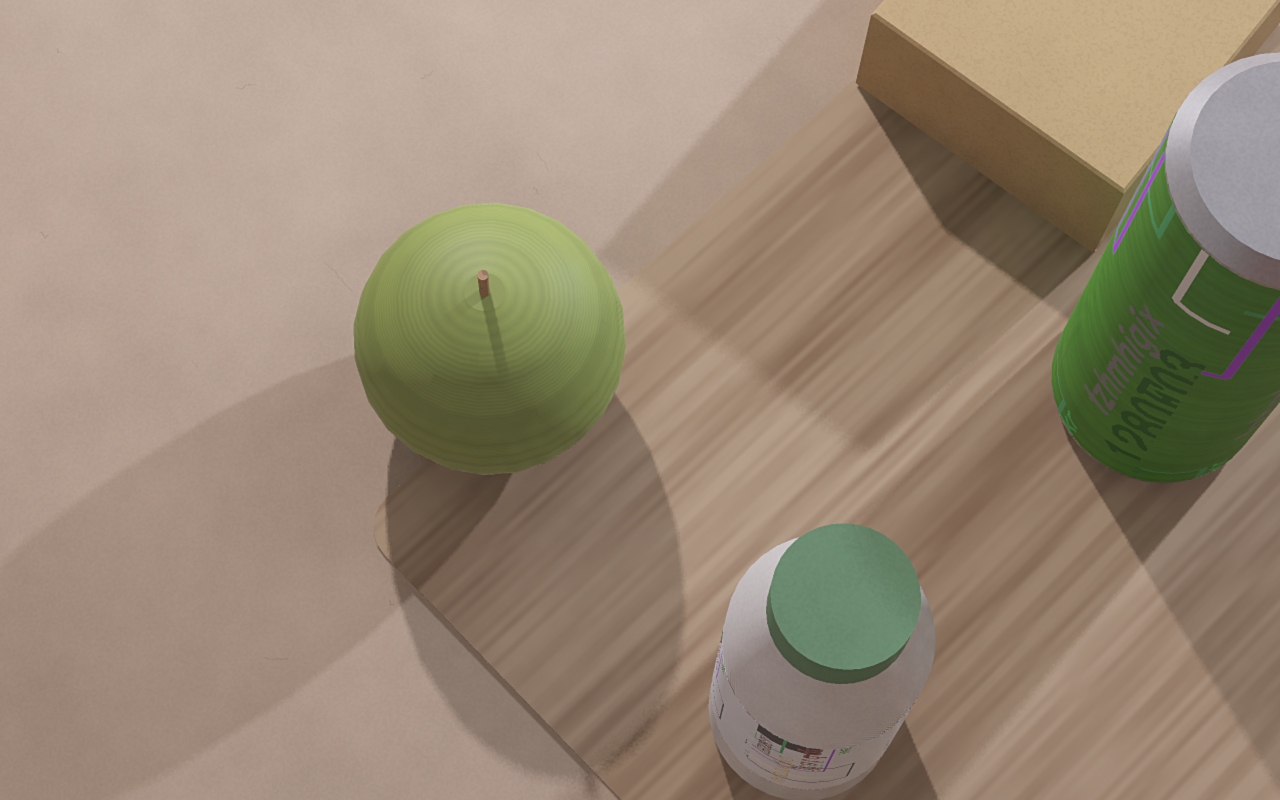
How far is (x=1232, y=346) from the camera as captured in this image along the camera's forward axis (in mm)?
498

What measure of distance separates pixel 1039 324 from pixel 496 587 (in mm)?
154

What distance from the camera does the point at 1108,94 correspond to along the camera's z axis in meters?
0.582

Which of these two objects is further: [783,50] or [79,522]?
[783,50]

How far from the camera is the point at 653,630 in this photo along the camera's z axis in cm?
57.4

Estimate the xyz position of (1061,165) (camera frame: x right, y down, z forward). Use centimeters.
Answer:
(10.4, -5.8, 58.4)

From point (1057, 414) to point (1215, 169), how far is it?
13.4cm

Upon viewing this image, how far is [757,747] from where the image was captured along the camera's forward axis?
52.3 centimetres

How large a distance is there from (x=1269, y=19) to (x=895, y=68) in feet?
0.314

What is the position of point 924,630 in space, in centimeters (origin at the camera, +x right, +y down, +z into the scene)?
(5.9, 4.8, 49.2)

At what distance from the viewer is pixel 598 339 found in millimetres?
548

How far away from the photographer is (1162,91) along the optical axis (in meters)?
0.583

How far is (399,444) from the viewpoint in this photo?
0.590 metres

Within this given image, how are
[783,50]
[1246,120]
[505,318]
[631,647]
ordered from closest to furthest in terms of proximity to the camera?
[1246,120], [505,318], [631,647], [783,50]

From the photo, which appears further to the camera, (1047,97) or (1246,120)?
(1047,97)

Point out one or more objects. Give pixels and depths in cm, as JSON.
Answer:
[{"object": "can", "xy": [1186, 294], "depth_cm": 48.9}]

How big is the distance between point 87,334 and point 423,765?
0.141 meters

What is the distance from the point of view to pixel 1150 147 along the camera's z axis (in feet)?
1.896
